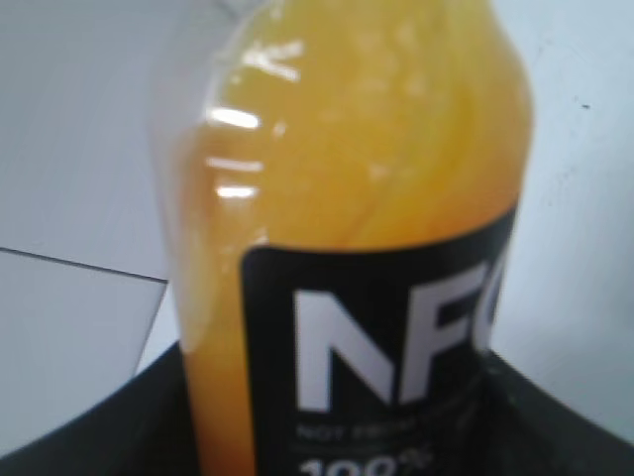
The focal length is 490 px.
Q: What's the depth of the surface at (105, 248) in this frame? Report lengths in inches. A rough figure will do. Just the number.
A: 15
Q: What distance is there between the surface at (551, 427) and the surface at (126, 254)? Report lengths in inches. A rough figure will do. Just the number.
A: 15
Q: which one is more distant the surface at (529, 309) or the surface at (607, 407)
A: surface at (529, 309)
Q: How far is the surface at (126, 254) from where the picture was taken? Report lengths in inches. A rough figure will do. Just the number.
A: 16
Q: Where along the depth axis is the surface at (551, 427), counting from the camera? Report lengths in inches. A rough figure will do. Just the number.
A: 3
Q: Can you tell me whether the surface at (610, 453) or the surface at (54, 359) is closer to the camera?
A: surface at (610, 453)
